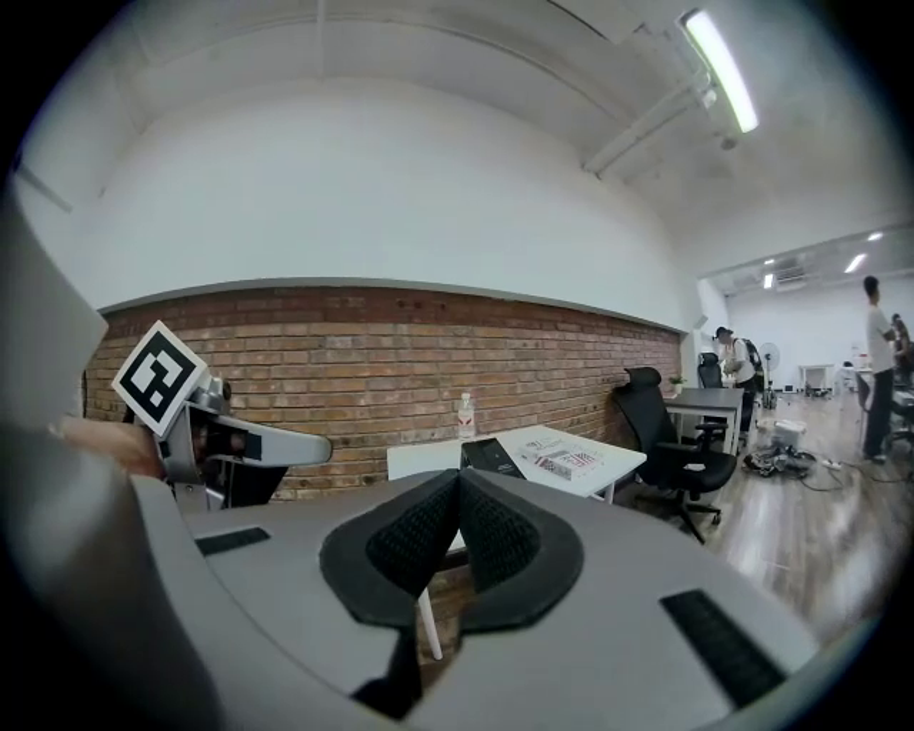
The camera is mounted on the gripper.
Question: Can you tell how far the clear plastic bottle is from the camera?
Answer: Depth: 84.2 cm.

